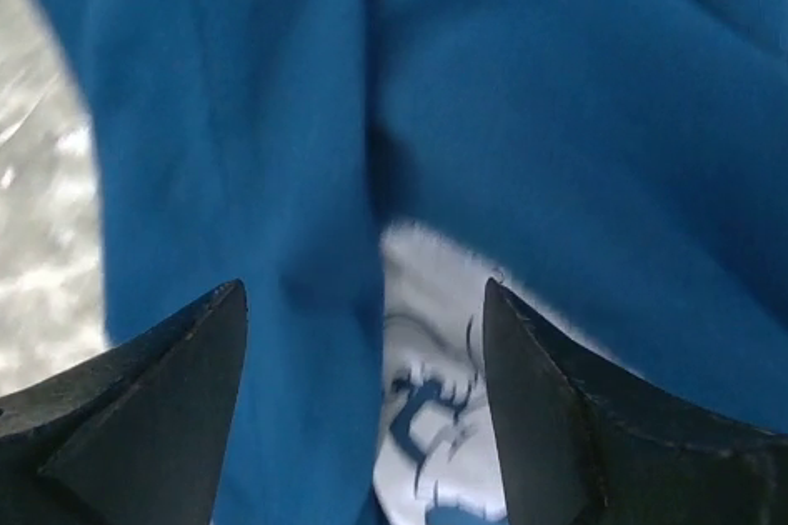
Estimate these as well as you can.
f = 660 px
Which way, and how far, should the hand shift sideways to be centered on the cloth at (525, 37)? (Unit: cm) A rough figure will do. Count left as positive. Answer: -4
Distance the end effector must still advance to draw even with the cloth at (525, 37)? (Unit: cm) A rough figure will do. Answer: 5
